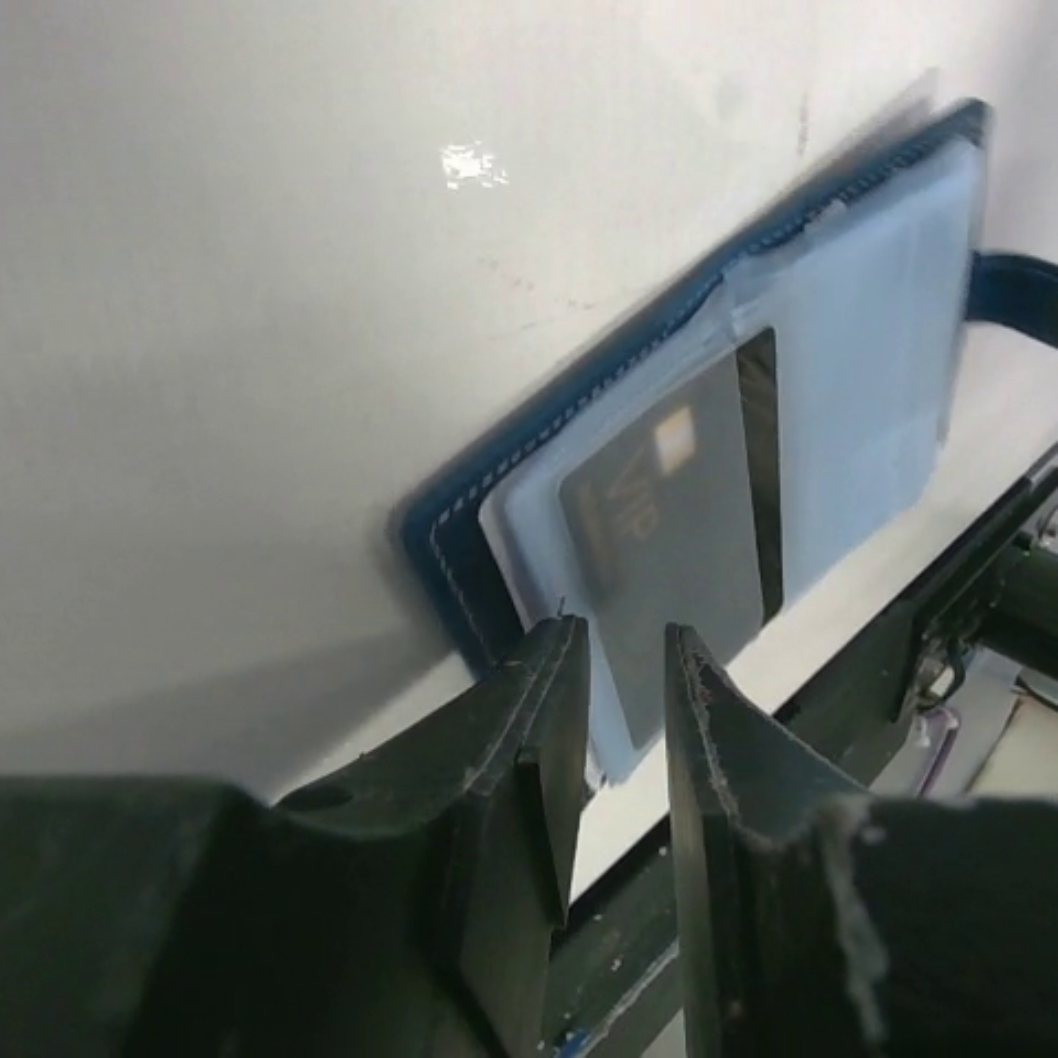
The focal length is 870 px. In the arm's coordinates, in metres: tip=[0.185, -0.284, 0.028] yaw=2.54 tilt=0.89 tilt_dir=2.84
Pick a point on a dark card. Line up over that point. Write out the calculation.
Dark card: pixel (675, 532)
Going straight down, the gripper lands at: (574, 600)
Error right in the image ≈ 0.026 m
Error up in the image ≈ 0.001 m
Image right, in the arm's axes = (cos(yaw), sin(yaw)) = (cos(2.54), sin(2.54)) = (-0.824, 0.566)
Image up, in the arm's axes = (-sin(yaw), cos(yaw)) = (-0.566, -0.824)
Move = error right · image right + error up · image up = 0.026 · (-0.824, 0.566) + 0.001 · (-0.566, -0.824) = (-0.022, 0.014) m
Goal = tip + move = (0.185, -0.284) + (-0.022, 0.014) = (0.163, -0.270) m
Distance to move = √((-0.022)² + 0.014²) = 0.026 m
Already lined up (within 0.02 m)? 0.026 ≥ 0.02, so no
